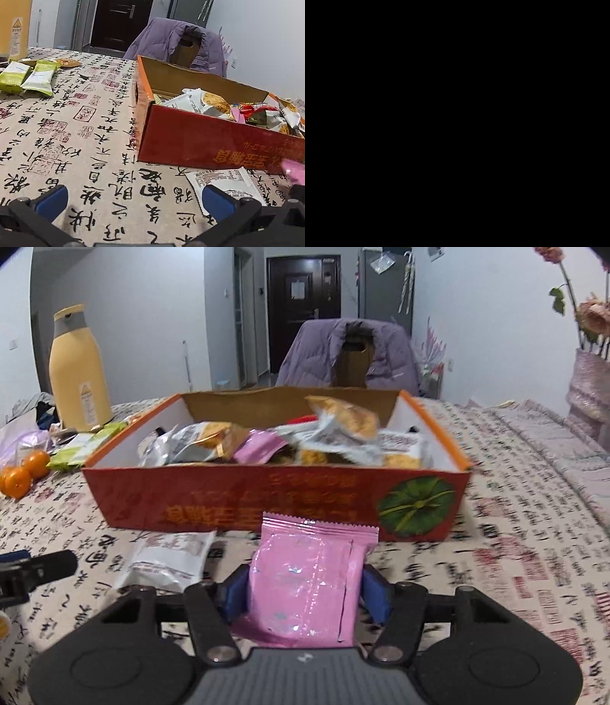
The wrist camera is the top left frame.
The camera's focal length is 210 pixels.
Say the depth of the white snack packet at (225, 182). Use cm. Roughly 20.9 cm
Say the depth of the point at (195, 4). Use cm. Roughly 267.6 cm
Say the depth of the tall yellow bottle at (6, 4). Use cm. Roughly 33.7 cm
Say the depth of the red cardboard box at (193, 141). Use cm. Roughly 21.9 cm
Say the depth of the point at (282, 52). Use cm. Roughly 119.5 cm
